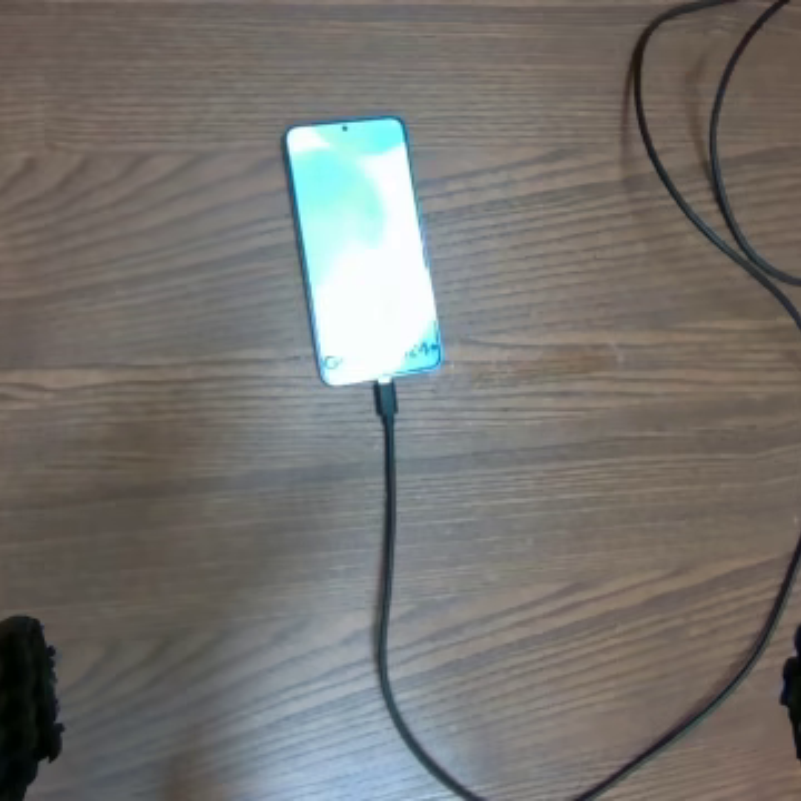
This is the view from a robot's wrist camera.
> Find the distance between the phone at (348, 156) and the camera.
The phone at (348, 156) sits about 17.2 in away.
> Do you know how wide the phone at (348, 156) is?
Around 3.0 in across.
